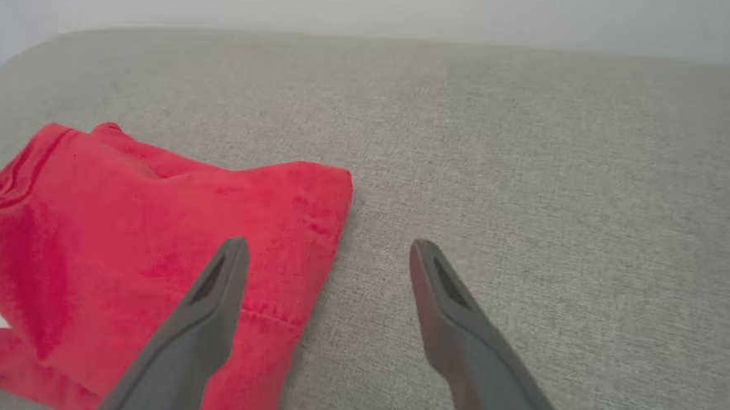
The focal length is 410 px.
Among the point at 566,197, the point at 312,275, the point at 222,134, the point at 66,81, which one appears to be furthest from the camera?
the point at 66,81

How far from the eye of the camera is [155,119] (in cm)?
33.2

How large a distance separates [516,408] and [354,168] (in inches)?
8.03

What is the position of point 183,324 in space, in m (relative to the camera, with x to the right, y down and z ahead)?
(-0.034, 0.022, 0.074)

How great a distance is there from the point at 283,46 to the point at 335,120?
0.543 feet

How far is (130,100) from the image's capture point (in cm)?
36.3

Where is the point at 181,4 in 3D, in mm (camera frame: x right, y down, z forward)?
(-288, -315, 596)

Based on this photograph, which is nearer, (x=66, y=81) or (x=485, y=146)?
(x=485, y=146)

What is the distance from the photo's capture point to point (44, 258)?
195 mm

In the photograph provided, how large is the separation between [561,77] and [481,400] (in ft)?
1.031

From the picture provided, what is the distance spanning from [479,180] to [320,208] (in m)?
0.101

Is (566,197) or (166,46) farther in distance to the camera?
(166,46)

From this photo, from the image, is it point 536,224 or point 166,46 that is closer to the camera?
point 536,224

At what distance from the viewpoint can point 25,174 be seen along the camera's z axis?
216mm

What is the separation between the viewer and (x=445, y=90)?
1.048 feet

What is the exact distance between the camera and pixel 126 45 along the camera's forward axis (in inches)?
18.99

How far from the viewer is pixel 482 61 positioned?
353 millimetres

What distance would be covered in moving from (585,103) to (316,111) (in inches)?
7.56

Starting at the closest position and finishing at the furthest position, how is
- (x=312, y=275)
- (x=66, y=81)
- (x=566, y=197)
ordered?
(x=312, y=275) < (x=566, y=197) < (x=66, y=81)

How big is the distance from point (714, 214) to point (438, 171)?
141 millimetres

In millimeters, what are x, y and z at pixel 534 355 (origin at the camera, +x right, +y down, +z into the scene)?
(71, 63, 184)

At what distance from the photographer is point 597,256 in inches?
8.29

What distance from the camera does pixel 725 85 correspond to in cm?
30.8
